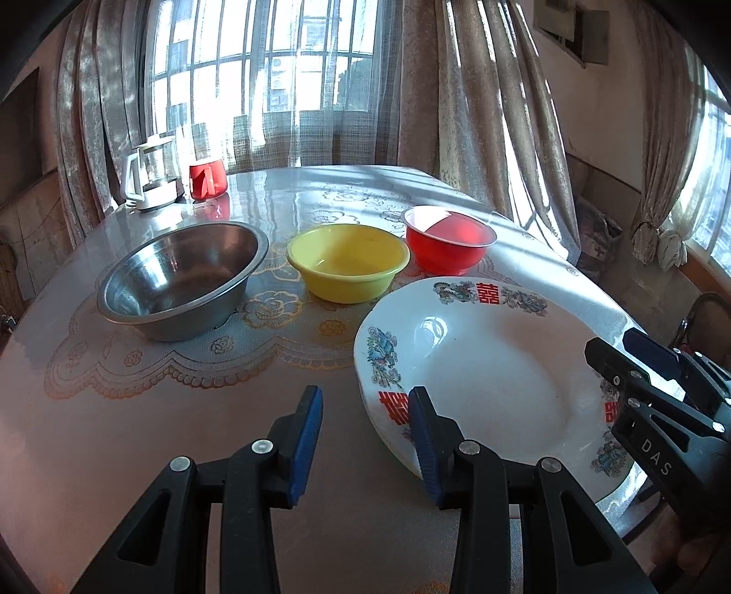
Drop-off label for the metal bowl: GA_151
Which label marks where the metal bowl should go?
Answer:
GA_151
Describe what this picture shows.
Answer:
Black gripper jaws are in front of a table holding a large decorated plate, several bowls, a red mug and a clear pitcher, with curtained windows behind.
Is the yellow plastic bowl at pixel (346,260) or is point (345,489) the farther one from the camera?
Answer:
yellow plastic bowl at pixel (346,260)
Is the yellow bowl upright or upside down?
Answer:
The yellow bowl is upright.
Say how much deeper the steel bowl at pixel (182,278) sits than the white round ceramic plate at pixel (484,365). Answer in inches.
Answer:
2.7
